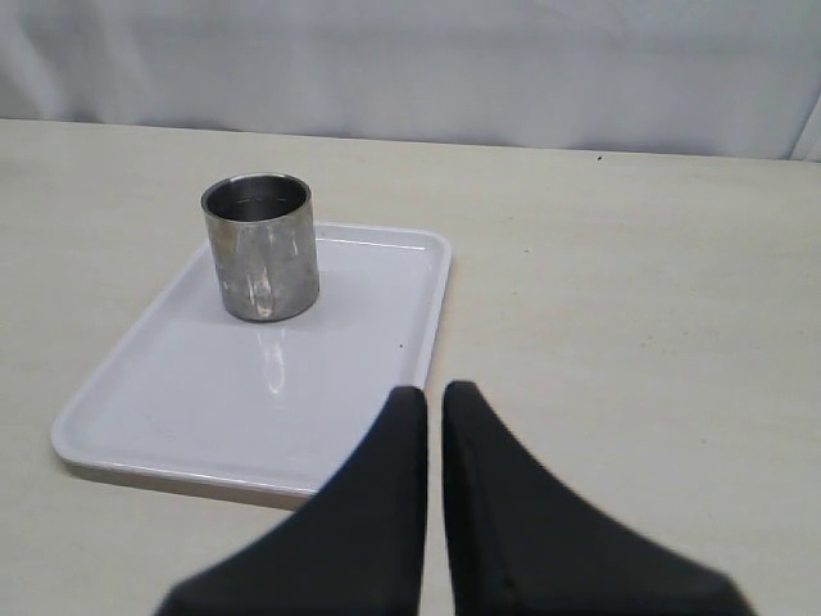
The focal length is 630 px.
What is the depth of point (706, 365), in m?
0.404
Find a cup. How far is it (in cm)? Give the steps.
Pixel: (266, 294)
Edges: (254, 173), (267, 320)
Size in pixels = sqrt((267 - 254)^2 + (320 - 173)^2) = 148 px
Physical size ≈ 10.5 cm
Depth = focal length * physical size / size in pixels = 630 * 10.5 / 148 = 44.7 cm
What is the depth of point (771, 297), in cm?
46.6
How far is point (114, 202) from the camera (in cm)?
57.3
